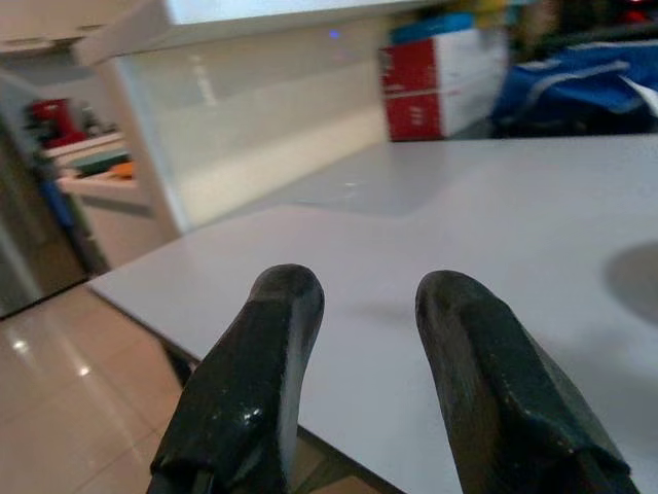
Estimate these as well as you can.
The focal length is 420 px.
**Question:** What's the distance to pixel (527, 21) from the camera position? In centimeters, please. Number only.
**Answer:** 103.7

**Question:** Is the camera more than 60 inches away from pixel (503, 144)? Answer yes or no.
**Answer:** no

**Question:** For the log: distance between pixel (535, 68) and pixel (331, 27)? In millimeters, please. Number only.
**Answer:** 401

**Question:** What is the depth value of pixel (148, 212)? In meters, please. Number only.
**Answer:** 0.715

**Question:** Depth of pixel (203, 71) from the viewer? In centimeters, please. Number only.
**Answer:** 64.5

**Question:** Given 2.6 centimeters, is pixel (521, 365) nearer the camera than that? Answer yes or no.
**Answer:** no

